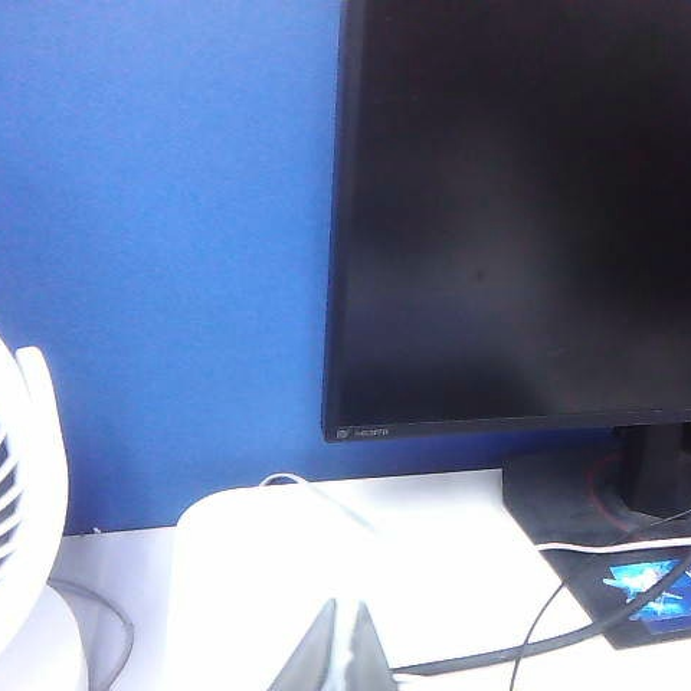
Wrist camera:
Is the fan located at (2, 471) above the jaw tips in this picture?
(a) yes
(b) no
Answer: (a)
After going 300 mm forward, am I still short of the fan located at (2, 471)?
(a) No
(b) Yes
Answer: (a)
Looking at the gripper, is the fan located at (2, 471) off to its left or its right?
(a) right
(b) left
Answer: (b)
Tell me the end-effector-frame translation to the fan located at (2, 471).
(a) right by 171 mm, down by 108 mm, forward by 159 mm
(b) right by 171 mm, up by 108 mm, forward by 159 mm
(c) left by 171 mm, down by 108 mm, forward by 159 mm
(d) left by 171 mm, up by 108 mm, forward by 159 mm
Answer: (c)
